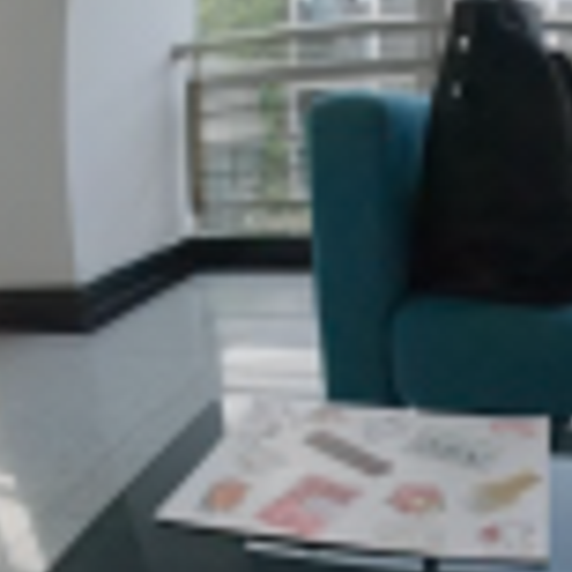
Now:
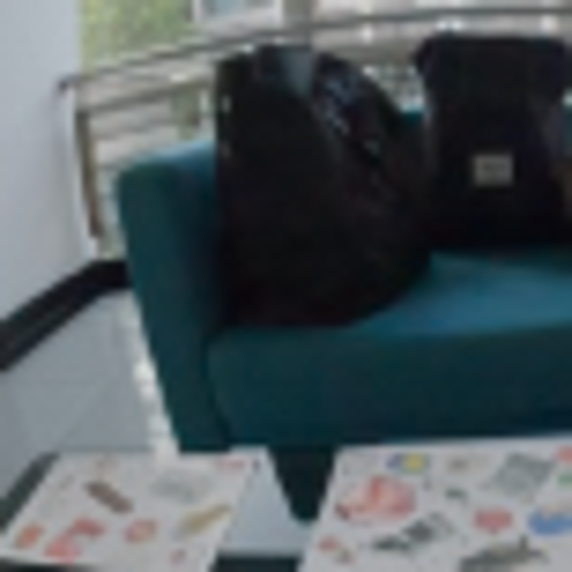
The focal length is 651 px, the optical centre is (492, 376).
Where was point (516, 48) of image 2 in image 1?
out of view
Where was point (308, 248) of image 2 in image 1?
[527, 218]
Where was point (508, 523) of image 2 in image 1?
out of view
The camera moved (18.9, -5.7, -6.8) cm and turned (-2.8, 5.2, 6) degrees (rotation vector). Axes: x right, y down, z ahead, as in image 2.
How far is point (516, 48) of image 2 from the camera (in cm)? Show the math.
Same point in image 1: out of view, so can't triangulate
Depth by eye ≈ 113.0 cm
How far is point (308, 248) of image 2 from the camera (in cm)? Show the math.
Same point in image 1: (527, 218)
Lens distortion: too large to triangulate
Depth by eye ≈ 80.3 cm
